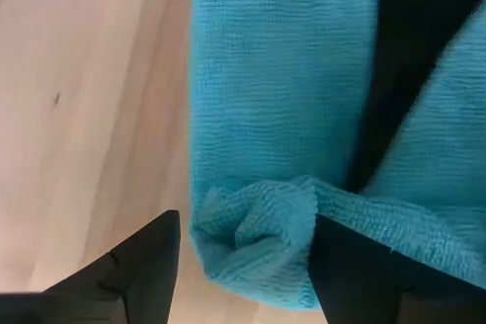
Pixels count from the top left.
Measured at the fingertips, my distance to the turquoise towel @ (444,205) is 6.5cm.
